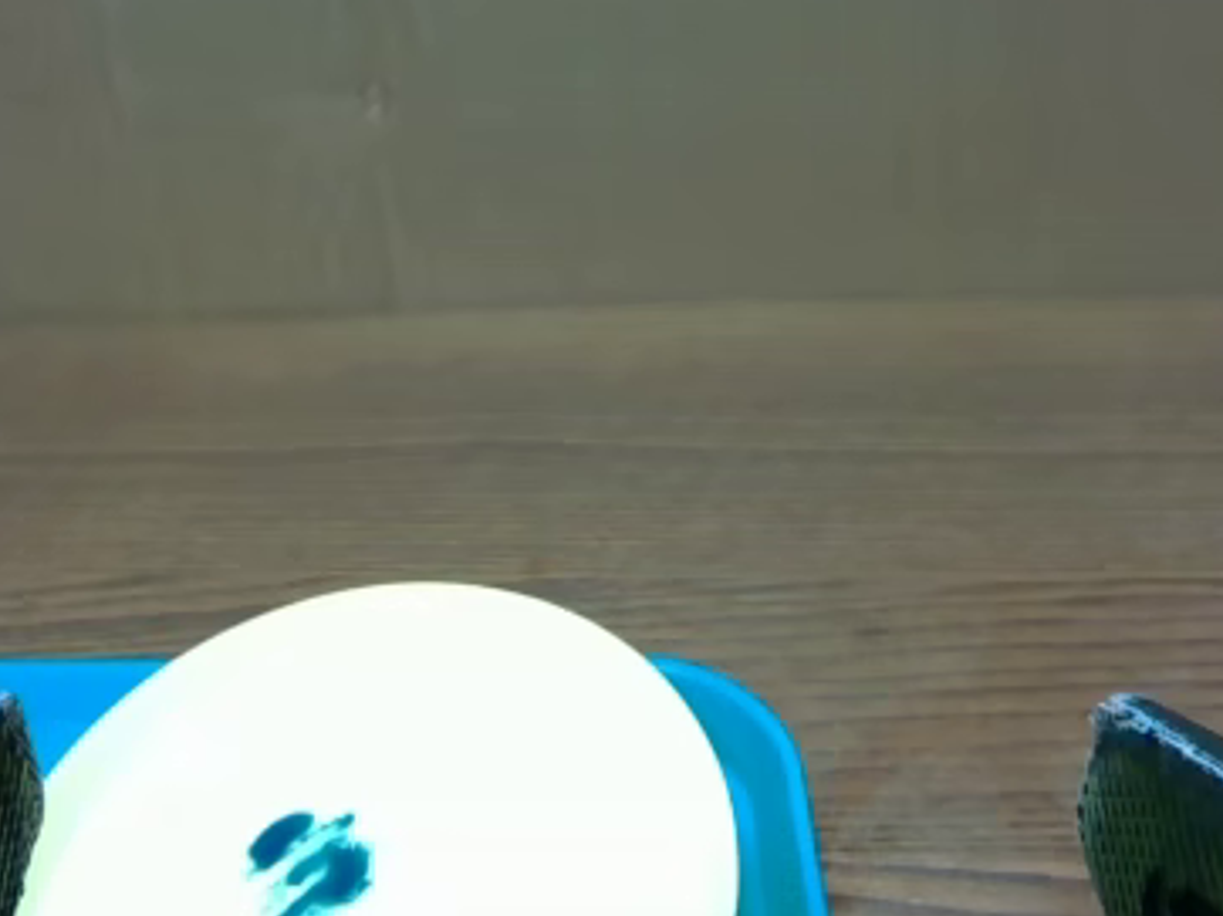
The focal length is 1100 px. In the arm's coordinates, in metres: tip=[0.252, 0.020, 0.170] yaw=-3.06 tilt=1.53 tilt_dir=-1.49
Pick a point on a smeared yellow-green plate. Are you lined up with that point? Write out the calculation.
Smeared yellow-green plate: pixel (396, 741)
Spot straight below the gripper: below the image
Gap right in the image: about -0.059 m
Gap up in the image: about 0.166 m
Image right, in the arm's axes = (cos(yaw), sin(yaw)) = (cos(-3.06), sin(-3.06)) = (-0.997, -0.082)
Image up, in the arm's axes = (-sin(yaw), cos(yaw)) = (0.082, -0.997)
Move = gap right * image right + gap up * image up = -0.059 * (-0.997, -0.082) + 0.166 * (0.082, -0.997) = (0.072, -0.161) m
Target = tip + move = (0.252, 0.020) + (0.072, -0.161) = (0.324, -0.141) m
Length of the move = sqrt(0.072^2 + (-0.161)^2) = 0.176 m
Lined up (within 0.02 m)? 0.176 >= 0.02, so no
